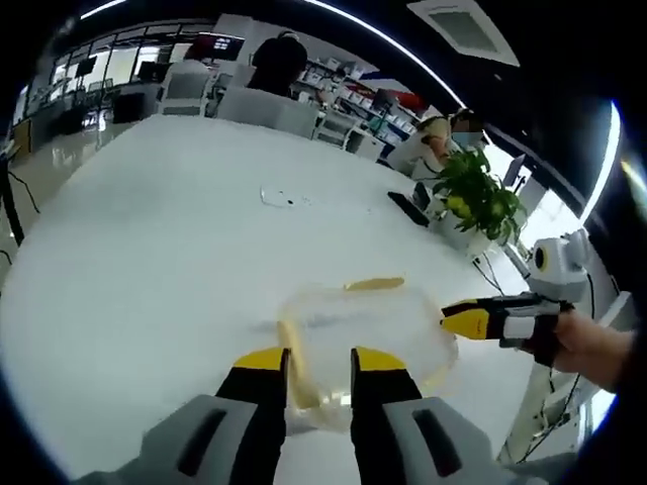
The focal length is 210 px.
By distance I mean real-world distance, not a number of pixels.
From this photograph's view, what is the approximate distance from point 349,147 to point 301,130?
2.479m

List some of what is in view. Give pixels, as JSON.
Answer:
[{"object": "clear plastic food container", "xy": [367, 338]}]

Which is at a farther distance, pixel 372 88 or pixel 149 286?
pixel 372 88

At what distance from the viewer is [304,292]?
25.0 centimetres

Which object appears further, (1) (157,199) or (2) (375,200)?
(2) (375,200)

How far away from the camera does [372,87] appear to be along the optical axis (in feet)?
13.966

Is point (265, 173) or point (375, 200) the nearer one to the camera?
point (265, 173)

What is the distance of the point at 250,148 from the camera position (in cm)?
52.7

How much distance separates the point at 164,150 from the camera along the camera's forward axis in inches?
14.07

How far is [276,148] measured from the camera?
600mm

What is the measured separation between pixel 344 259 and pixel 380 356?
0.233 metres

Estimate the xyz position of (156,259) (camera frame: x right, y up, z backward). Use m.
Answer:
(-0.186, -0.010, -0.191)

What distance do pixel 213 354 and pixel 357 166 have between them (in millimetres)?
819

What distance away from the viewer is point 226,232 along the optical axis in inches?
10.53

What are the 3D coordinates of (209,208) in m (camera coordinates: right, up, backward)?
(-0.164, 0.062, -0.286)

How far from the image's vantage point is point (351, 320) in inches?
9.64

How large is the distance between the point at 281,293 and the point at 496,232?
0.683 m

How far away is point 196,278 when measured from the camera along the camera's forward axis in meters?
0.201
